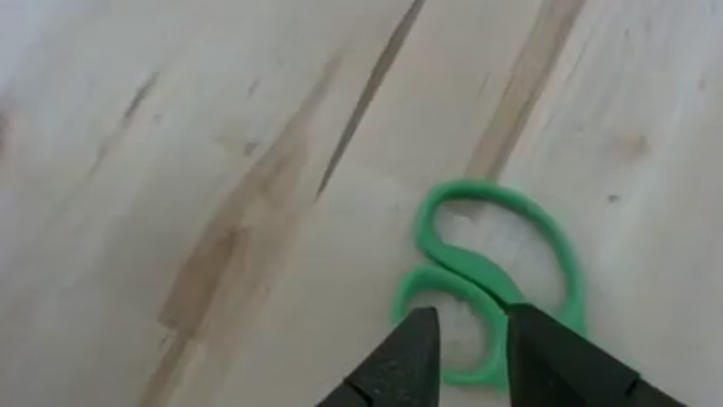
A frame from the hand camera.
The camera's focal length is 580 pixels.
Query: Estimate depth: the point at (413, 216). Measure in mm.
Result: Seen from the camera, the point at (413, 216) lies at a depth of 166 millimeters.
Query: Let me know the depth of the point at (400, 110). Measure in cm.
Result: In this image, the depth of the point at (400, 110) is roughly 17.0 centimeters.
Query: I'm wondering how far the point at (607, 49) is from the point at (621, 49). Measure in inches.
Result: In the real scene, the point at (621, 49) and the point at (607, 49) are separated by 0.2 inches, point to point.
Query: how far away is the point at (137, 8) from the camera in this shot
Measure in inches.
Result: In camera coordinates, the point at (137, 8) has a depth of 6.7 inches.
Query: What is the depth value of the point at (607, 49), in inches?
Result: The depth of the point at (607, 49) is 6.9 inches.
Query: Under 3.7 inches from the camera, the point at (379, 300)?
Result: No.
